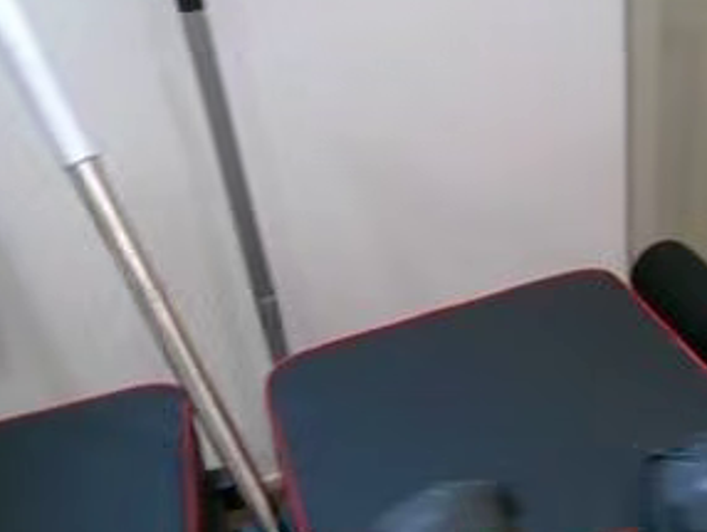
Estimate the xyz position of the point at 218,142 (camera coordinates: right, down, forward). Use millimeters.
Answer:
(-112, -104, 887)

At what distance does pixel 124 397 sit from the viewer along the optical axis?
29.58 inches

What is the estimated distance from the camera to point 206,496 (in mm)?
664

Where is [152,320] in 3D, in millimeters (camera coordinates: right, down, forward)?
(-121, 34, 634)

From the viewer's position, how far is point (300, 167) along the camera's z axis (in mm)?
1051

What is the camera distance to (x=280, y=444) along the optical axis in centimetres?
68.2

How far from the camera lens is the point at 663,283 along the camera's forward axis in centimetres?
74.3

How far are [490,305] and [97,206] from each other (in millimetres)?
299

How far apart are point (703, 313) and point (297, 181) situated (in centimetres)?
48.6

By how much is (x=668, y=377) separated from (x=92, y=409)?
16.06 inches

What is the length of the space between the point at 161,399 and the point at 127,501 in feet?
0.334

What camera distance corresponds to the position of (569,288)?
76.1cm

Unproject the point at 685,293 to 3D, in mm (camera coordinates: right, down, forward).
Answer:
(245, 20, 722)

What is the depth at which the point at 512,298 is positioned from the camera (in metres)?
0.766

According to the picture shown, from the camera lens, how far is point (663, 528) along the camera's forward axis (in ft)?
0.276

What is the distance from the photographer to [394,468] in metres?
0.634
